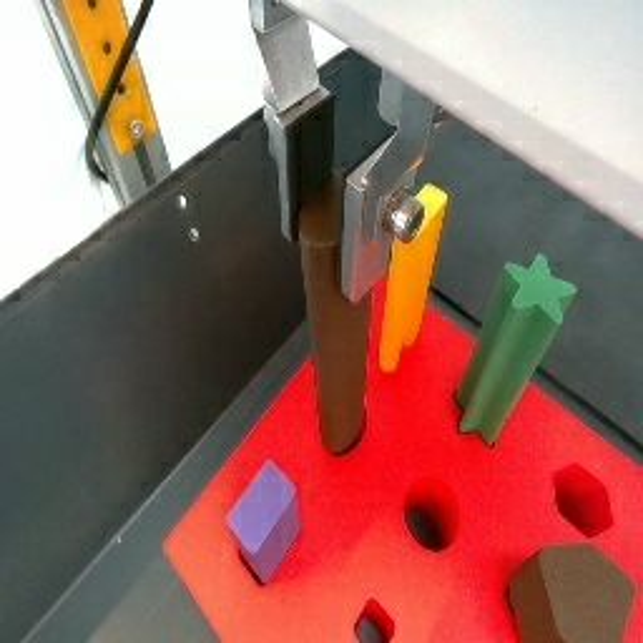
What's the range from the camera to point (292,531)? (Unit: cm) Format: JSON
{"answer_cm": 22.5}
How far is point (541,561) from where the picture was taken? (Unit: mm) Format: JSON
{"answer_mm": 183}
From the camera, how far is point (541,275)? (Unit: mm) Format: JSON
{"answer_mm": 200}
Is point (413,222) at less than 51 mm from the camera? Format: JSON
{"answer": false}
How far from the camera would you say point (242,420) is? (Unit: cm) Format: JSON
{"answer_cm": 33.2}
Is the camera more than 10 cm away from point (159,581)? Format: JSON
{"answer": true}
